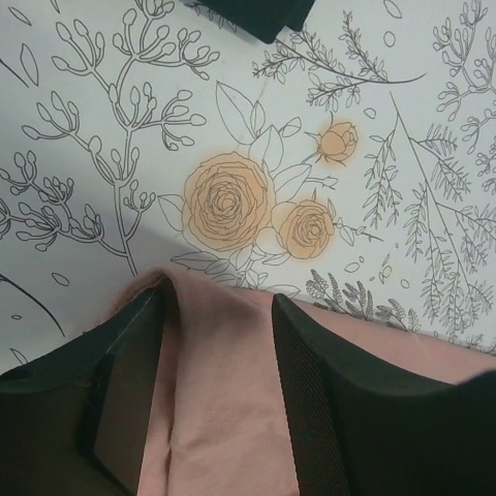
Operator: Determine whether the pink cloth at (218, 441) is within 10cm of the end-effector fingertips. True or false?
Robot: True.
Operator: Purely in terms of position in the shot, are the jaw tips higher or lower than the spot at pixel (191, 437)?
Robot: Higher.
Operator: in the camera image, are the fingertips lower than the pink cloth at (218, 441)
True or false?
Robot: False.
